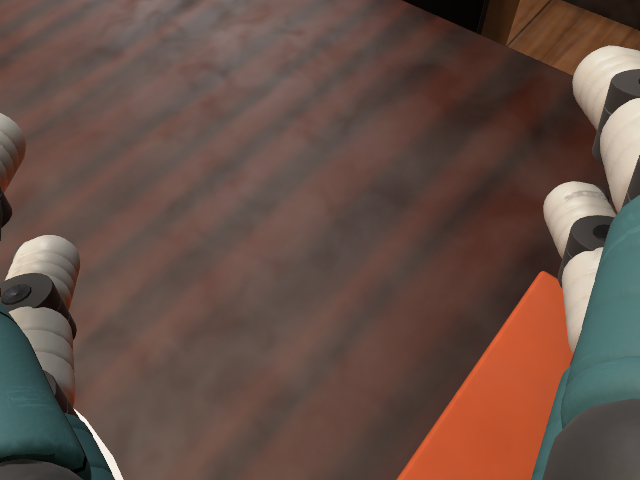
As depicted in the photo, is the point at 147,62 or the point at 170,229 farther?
the point at 147,62

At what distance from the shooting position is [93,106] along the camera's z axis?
0.334 m

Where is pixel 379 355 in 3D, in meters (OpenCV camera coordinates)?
(0.028, 0.054, 0.239)

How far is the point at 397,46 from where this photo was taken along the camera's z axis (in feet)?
1.143

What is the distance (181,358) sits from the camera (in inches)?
9.58

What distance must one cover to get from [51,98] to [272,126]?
0.152 meters

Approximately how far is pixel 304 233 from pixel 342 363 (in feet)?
0.242

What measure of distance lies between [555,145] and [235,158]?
0.187 metres

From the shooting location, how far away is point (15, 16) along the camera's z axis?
38.7 centimetres

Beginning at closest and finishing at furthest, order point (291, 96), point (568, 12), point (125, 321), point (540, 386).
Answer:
point (540, 386) → point (125, 321) → point (291, 96) → point (568, 12)

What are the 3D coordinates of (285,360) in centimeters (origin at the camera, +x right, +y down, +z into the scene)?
(-1.6, 5.6, 24.0)

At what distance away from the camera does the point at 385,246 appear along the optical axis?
0.269m

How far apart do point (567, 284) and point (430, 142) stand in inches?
7.77

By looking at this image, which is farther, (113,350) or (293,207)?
(293,207)

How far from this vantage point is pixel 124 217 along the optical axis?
11.30 inches

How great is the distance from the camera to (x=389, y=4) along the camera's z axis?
14.65 inches

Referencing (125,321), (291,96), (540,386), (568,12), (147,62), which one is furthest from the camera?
(568,12)

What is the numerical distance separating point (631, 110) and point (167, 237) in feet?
0.764

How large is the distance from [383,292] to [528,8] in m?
1.602

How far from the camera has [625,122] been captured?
0.306 feet

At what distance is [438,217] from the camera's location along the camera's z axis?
27.7 centimetres

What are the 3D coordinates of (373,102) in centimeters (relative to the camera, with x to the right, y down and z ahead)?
(3.4, -8.6, 32.3)

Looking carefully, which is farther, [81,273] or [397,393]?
[81,273]
